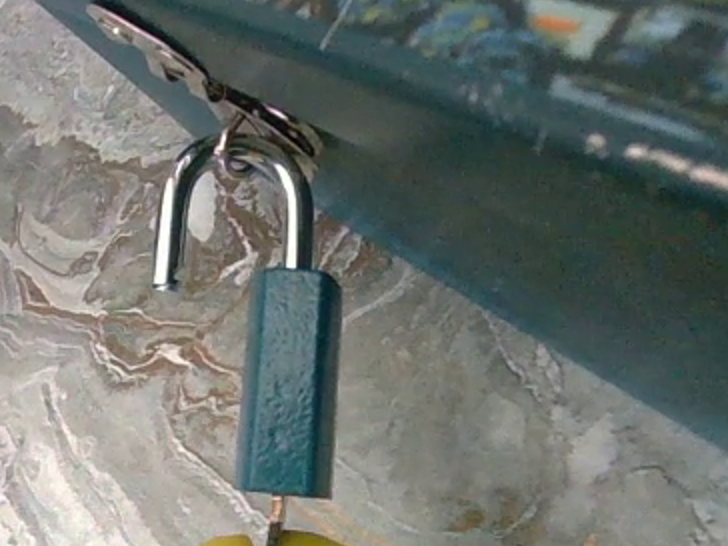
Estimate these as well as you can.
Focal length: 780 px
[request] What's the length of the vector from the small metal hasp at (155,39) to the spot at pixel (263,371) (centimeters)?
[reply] 4.3 cm
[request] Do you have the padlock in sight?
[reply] Yes
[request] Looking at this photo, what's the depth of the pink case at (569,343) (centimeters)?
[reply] I don't see the pink case anywhere in the frame.
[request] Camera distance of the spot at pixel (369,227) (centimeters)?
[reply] 13.4 cm
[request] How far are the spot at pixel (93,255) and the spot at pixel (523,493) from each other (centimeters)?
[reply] 12.1 cm
